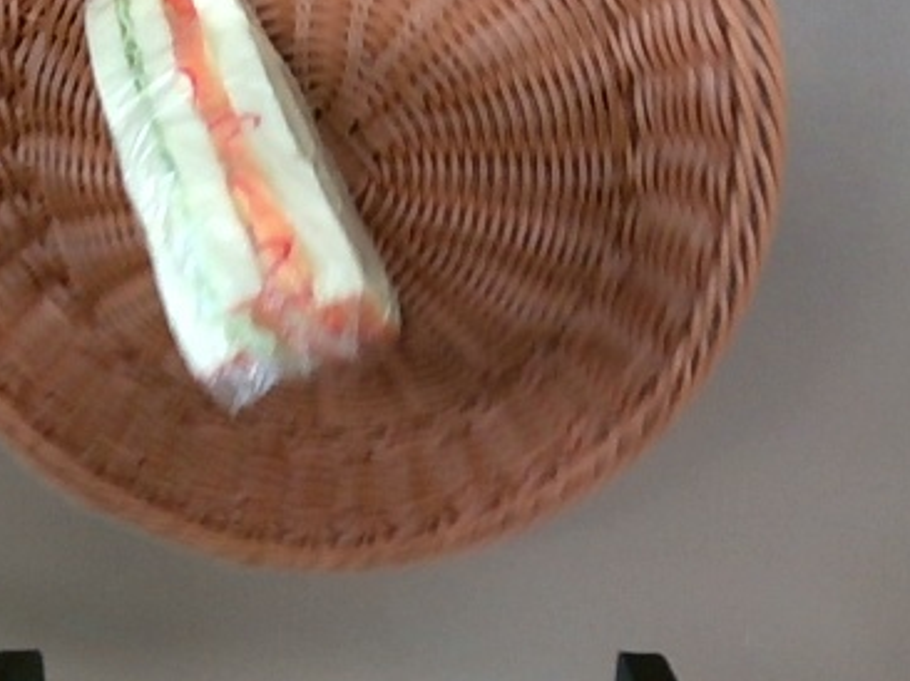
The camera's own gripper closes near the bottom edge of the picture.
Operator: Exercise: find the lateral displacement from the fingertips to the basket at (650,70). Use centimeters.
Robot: Measured left/right from the fingertips, the basket sits 9 cm right.
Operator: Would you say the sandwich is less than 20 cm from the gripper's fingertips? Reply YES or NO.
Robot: YES
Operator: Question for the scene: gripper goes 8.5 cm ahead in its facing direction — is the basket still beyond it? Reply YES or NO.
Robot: YES
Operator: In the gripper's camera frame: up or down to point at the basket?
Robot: To line up on the basket, the camera view shows the gripper should go up.
